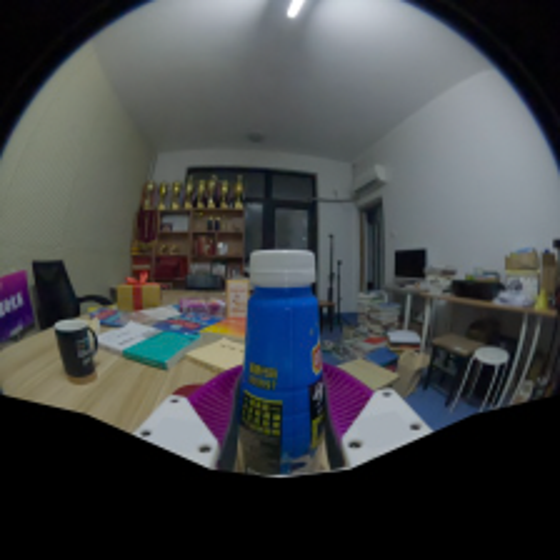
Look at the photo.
1. Not the pixel distance, the real one: how far is the monitor seen at 411,263 from the surface at 258,176 in centimetres?
280 centimeters.
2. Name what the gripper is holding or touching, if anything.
A blue bottle with a white cap
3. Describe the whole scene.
This is a cluttered office-like room with a wooden table on the left holding a mug, books and a gift box. Shelves topped with a row of gold trophies stand at the back, and a desk with a monitor runs along the right wall. Piles of items cover part of the floor.
4. Is distance camera to the surface at 258,176 smaller than 600 centimeters?
Yes.
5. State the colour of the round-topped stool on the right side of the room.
The stool's round top is white.
6. Is the surface at 411,133 in excess of 400 centimeters from the lens?
No.
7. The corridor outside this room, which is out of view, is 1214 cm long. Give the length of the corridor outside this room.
1214 cm
8. How far away does the monitor seen at 411,263 sit from the point where this was shot in centimetres?
234 centimeters.
